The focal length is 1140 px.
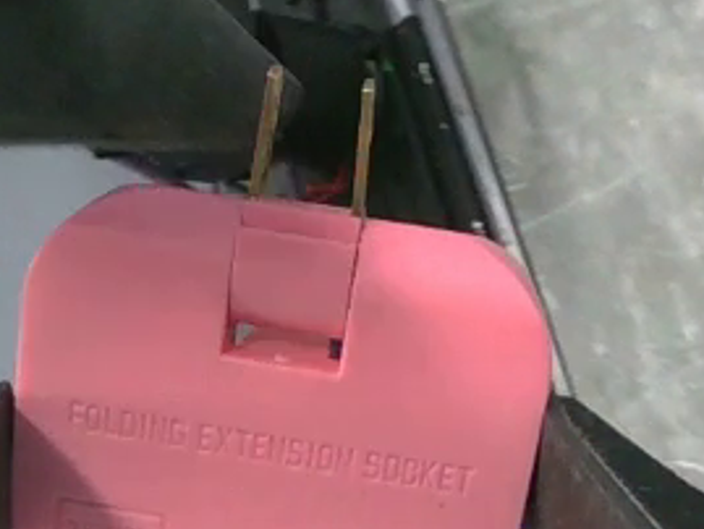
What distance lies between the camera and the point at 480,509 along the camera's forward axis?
0.135 meters

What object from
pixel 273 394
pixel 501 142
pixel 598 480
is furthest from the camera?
pixel 501 142

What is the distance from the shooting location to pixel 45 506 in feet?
0.464

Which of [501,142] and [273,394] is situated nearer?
[273,394]

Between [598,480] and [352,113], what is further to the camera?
[352,113]

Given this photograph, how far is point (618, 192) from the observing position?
0.421 metres

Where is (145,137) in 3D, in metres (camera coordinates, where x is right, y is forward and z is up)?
(-0.033, 0.179, 0.020)

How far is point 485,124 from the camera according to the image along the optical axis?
47.1 cm

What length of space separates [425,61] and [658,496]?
15.79 inches

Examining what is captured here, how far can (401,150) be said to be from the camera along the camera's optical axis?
1.596 ft

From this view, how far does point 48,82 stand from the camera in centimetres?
17.8

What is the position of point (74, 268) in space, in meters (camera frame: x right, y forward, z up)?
(-0.033, 0.134, 0.000)

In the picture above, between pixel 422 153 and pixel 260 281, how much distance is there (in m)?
0.354

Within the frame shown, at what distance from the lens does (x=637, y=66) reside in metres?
0.417

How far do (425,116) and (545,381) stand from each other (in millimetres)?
362

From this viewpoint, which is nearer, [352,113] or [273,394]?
[273,394]

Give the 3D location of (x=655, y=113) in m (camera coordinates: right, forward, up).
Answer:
(0.109, 0.411, 0.054)

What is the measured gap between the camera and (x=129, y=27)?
0.177 metres

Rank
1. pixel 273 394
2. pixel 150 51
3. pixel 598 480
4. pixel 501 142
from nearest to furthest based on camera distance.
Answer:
pixel 598 480 < pixel 273 394 < pixel 150 51 < pixel 501 142

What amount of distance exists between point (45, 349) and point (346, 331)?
0.121ft

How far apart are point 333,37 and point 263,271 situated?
1.190ft

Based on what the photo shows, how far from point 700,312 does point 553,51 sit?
0.393 ft

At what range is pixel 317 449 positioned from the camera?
13.5 cm
